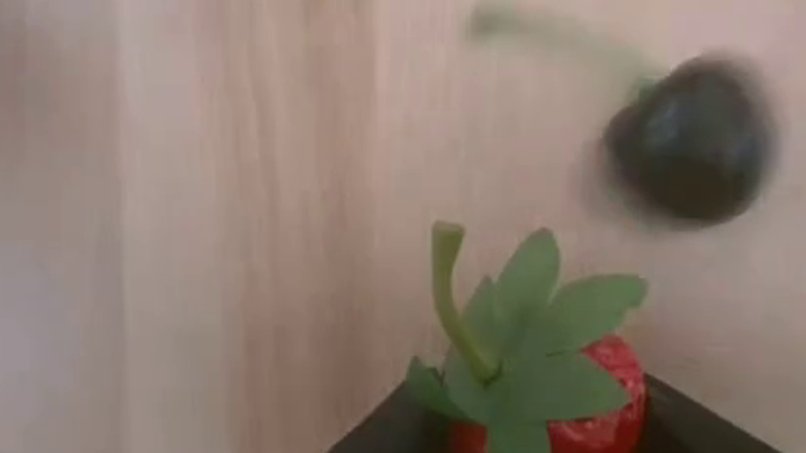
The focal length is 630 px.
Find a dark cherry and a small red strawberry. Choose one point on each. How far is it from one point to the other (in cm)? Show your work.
Dark cherry: at (688, 137), depth ≈ 9.2 cm
Small red strawberry: at (537, 389), depth ≈ 9.0 cm
Difference across the image ≈ 4.3 cm
Depth difference = 9.2 - 9.0 = 0.2 cm
Straight-line distance = √(difference across the image² + depth difference²) = √(4.3² + 0.2²) = 4.3 cm
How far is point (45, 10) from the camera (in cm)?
11.7
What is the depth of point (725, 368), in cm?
11.3
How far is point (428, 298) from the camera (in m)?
0.12
